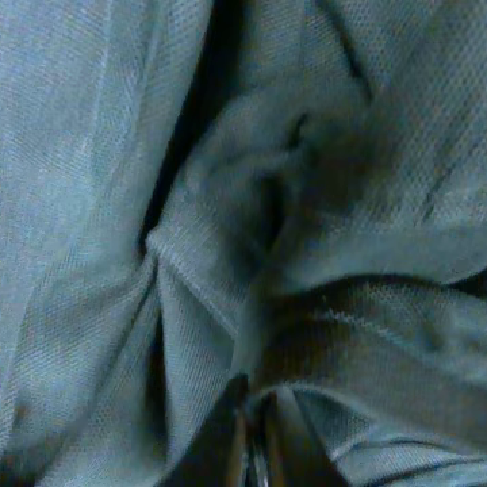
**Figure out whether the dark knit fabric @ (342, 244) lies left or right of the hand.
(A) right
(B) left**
(A)

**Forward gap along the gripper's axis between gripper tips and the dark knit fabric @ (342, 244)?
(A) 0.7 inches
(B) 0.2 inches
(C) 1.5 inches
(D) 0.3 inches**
(A)

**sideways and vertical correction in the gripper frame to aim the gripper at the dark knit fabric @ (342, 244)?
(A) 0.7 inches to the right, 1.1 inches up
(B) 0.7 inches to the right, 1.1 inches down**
(A)

